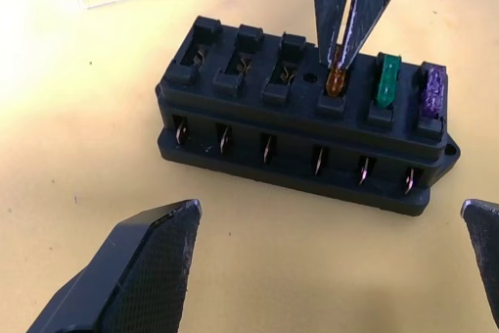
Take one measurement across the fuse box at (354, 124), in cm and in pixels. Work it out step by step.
Real size ≈ 10.1 cm
Opposite edges: (160, 80), (459, 148)
Apparent size = √((459 - 160)² + (148 - 80)²) = 307 px
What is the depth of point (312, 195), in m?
0.132
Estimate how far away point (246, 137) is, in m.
0.125
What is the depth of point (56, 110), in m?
0.144
